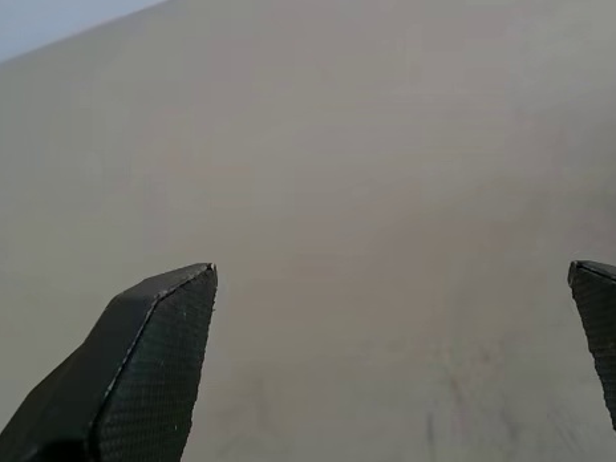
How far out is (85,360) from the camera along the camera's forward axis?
6.6cm

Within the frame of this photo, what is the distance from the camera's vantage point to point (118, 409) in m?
0.062

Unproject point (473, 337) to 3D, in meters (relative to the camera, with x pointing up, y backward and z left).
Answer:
(-0.036, -0.173, -0.056)

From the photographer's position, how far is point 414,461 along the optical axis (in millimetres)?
149

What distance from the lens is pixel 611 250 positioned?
18.4 cm

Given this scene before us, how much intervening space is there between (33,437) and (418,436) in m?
0.122

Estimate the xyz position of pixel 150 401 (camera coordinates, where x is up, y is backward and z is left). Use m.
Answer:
(-0.023, -0.070, 0.021)

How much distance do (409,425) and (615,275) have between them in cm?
9.2

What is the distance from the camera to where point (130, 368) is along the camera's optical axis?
0.215ft

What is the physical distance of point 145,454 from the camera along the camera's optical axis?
0.069m

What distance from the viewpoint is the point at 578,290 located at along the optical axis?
0.098 m

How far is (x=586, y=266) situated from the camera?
3.76 inches

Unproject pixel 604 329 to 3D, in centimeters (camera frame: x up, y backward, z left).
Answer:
(-1.7, -8.8, -5.2)

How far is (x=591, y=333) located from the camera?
9.3cm

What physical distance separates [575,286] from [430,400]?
7.8 centimetres
